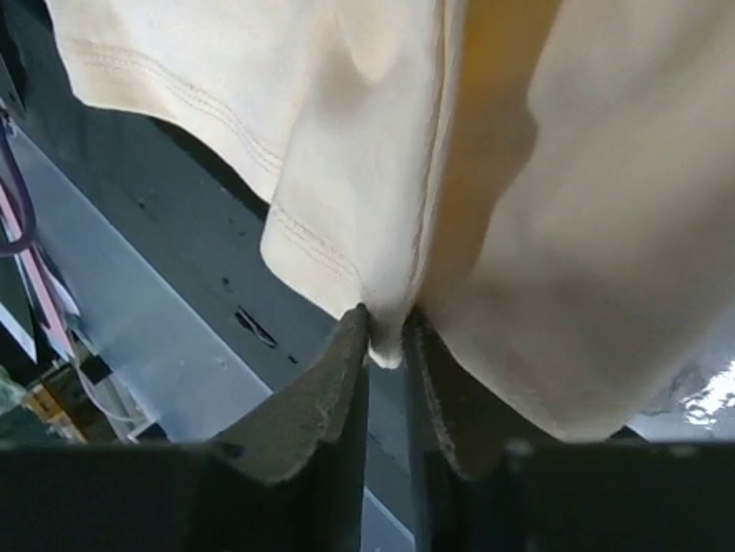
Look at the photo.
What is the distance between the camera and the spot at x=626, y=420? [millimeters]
about 122mm
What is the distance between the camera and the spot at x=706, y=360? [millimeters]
about 110mm
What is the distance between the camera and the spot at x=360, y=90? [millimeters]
about 120mm
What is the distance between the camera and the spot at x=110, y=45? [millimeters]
about 203mm
